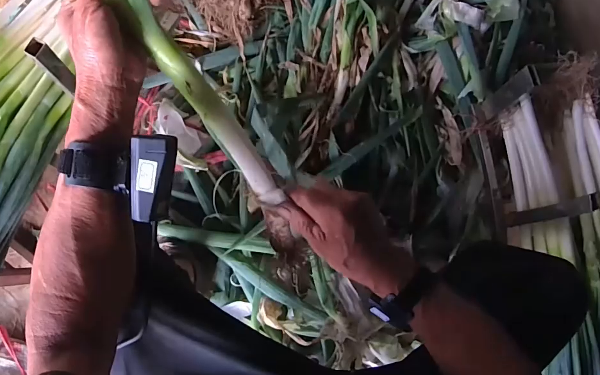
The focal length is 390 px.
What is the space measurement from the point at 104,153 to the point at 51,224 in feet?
0.252

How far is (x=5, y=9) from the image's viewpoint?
52.8 cm

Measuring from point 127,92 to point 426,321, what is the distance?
1.173ft

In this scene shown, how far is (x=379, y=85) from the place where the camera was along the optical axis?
0.852 metres

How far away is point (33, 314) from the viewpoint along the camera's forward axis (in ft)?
0.822

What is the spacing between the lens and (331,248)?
402 millimetres

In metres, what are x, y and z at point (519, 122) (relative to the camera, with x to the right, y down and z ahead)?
(0.441, -0.104, 0.686)

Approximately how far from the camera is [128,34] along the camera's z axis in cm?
29.7

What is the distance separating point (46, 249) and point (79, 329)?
7.2 centimetres

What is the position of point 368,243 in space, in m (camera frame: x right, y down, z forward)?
(0.070, 0.057, 0.391)

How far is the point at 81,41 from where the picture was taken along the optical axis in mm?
260

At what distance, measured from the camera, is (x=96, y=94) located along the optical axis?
0.902ft

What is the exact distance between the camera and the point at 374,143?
2.741 ft

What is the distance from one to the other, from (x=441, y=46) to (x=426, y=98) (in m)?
0.129

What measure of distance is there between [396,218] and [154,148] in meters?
0.674

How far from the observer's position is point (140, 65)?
12.07 inches

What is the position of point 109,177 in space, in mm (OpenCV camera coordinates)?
(-149, -5, 285)
